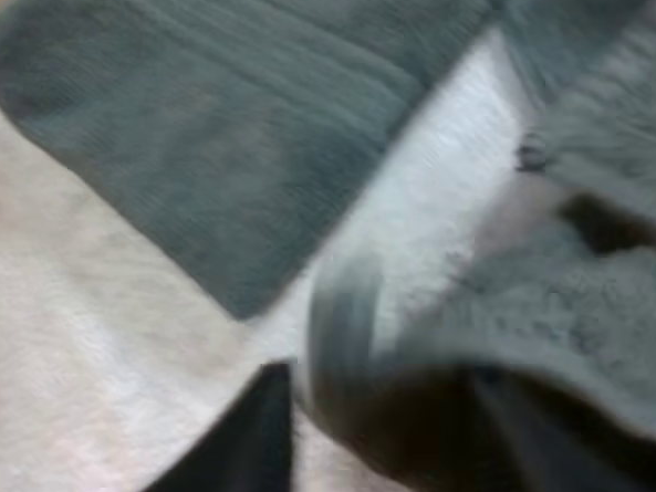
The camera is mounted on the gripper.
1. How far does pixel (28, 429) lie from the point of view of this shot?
About 0.24 meters.
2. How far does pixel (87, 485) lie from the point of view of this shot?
About 0.23 meters.
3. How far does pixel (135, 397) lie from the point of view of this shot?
About 0.23 meters.
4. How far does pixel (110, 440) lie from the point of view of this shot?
About 0.23 meters.
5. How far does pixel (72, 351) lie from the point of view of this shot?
About 0.24 meters.
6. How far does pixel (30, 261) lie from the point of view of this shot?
About 0.25 meters.
